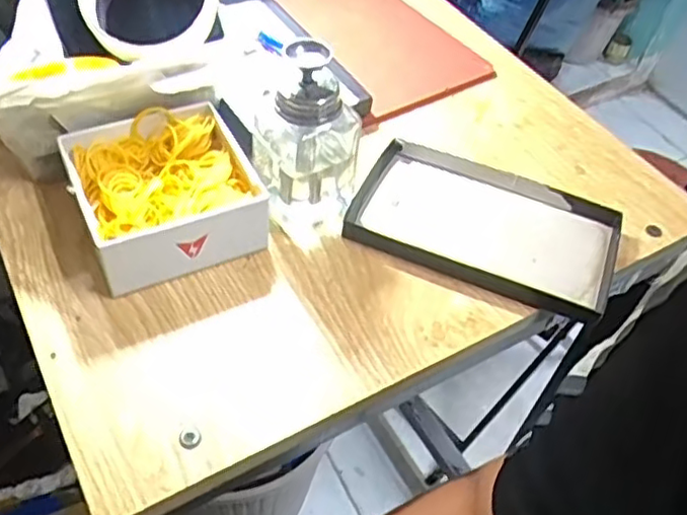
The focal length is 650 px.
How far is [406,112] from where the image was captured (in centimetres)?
50.4

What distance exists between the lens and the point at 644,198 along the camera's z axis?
0.477m

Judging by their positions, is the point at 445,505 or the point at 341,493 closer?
the point at 445,505

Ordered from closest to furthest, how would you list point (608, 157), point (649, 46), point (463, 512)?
1. point (463, 512)
2. point (608, 157)
3. point (649, 46)

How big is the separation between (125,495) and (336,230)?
0.212 m

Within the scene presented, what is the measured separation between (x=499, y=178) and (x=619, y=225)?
88 millimetres

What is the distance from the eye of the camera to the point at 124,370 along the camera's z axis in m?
0.362

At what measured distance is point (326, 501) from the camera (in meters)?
1.014

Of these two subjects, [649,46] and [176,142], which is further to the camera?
[649,46]

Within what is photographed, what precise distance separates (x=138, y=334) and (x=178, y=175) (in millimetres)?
105

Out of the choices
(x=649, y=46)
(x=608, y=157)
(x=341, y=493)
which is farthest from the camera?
(x=649, y=46)

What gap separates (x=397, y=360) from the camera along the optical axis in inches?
14.96

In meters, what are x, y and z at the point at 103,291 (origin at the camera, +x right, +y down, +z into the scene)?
(-0.143, 0.020, 0.390)

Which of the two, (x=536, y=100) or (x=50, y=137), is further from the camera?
(x=536, y=100)

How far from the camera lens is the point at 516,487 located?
1.042 feet

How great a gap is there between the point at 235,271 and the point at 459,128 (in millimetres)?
219

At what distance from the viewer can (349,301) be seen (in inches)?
15.91

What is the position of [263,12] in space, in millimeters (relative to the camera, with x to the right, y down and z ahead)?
(-67, -206, 552)

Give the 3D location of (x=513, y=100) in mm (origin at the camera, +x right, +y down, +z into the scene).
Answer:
(136, -125, 524)

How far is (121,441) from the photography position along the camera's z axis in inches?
13.16

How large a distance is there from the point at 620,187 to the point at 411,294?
0.629 ft

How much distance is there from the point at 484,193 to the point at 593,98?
119.8 cm

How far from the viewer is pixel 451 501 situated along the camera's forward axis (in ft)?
1.222
